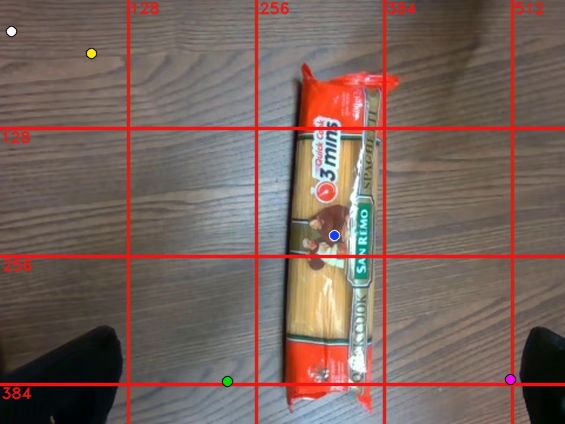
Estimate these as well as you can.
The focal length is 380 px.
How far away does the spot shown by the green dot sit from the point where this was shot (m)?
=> approximately 0.357m
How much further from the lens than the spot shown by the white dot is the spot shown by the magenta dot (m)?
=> approximately 0.075m
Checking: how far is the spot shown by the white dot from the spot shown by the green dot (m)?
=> approximately 0.350m
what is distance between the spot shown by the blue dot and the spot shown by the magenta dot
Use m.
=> approximately 0.277m
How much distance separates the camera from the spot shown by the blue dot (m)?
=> approximately 0.332m
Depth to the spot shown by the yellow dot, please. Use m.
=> approximately 0.339m
